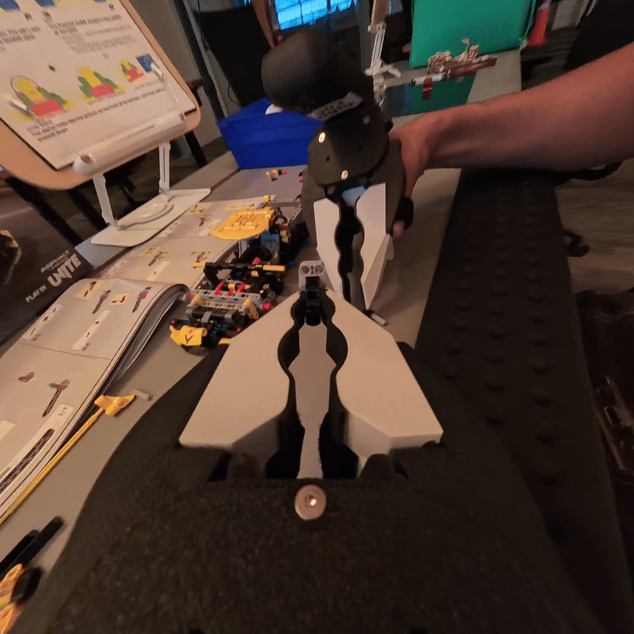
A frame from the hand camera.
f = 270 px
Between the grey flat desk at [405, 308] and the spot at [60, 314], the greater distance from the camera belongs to the spot at [60, 314].
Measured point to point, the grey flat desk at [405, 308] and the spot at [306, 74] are eighteen centimetres apart.
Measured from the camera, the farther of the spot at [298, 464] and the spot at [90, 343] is the spot at [90, 343].
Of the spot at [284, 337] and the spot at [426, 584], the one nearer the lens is the spot at [426, 584].
